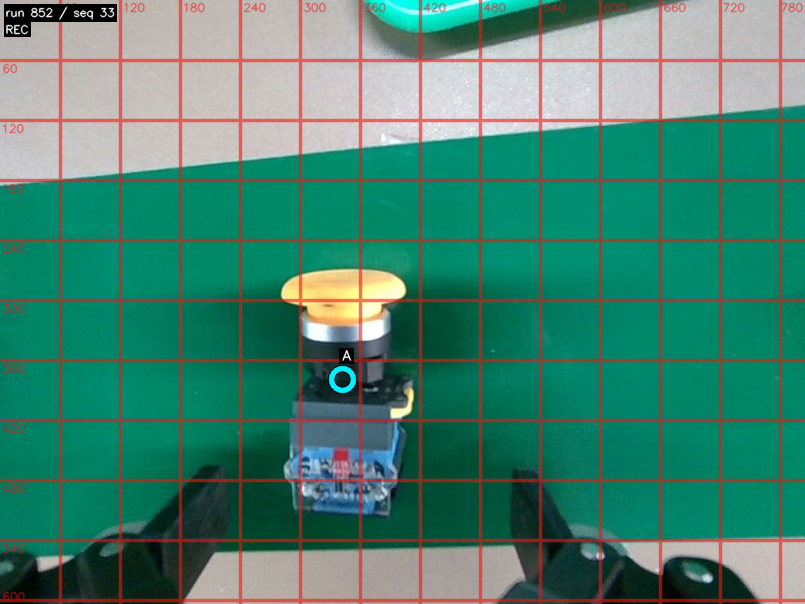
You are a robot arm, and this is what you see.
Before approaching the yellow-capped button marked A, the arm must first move 0.008 m left and 0.038 m up.
